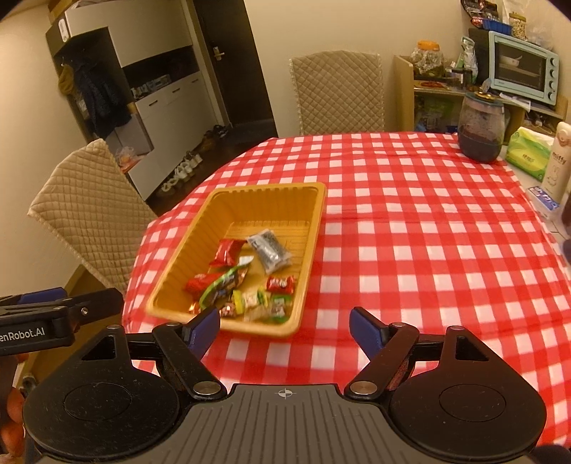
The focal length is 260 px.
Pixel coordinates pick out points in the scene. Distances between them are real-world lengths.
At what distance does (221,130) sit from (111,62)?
5.429 ft

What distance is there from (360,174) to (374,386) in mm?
541

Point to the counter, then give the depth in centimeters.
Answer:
(428, 250), 37.2 centimeters

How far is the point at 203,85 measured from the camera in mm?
2664

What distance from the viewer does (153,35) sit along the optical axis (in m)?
1.752

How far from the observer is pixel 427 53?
86.8 centimetres

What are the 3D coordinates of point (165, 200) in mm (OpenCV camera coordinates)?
(-1066, -412, 2201)

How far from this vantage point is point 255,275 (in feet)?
1.337

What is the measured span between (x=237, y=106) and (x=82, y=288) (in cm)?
272.2

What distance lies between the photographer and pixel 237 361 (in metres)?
0.313

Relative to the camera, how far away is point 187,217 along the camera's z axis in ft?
1.817

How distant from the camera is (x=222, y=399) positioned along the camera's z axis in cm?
5.4

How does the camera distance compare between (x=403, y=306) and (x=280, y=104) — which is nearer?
(x=403, y=306)

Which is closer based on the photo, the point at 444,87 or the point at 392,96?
the point at 444,87

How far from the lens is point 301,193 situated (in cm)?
44.5

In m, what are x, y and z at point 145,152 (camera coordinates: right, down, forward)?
(-1.254, -0.848, 2.062)

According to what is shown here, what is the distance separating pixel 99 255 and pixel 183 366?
3.175 ft

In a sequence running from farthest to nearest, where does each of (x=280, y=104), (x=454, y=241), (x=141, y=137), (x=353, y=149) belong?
1. (x=141, y=137)
2. (x=280, y=104)
3. (x=353, y=149)
4. (x=454, y=241)
